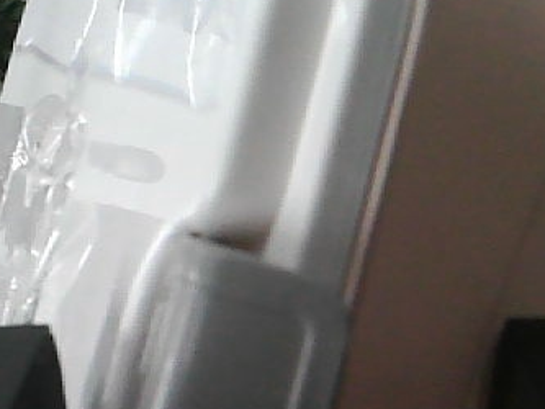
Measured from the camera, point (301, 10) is 9.2cm away.
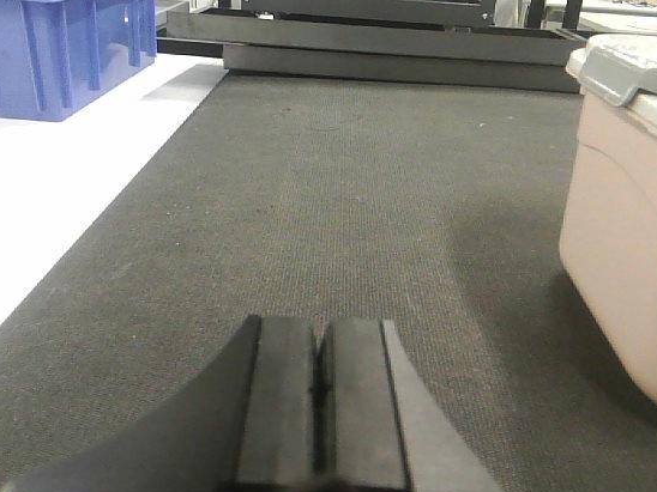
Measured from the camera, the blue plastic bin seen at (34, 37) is 67.9cm away.
